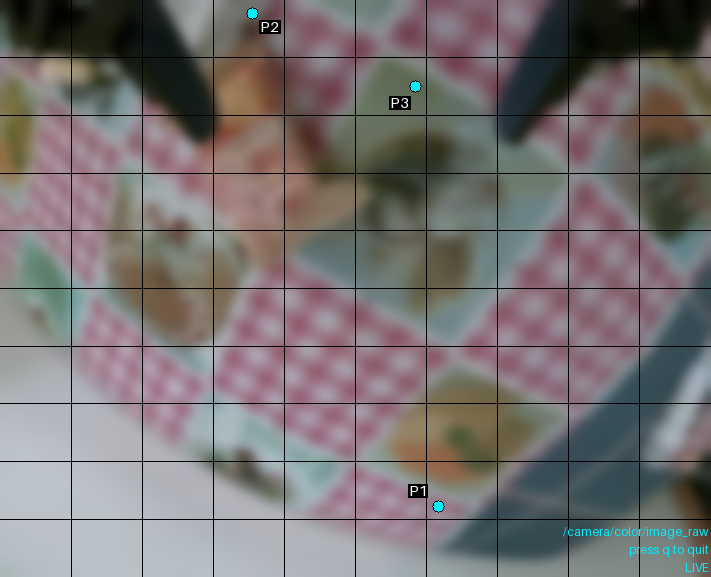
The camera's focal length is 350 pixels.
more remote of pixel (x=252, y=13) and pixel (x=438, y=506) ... pixel (x=438, y=506)
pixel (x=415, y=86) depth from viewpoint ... 0.14m
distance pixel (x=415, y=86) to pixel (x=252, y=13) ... 0.10m
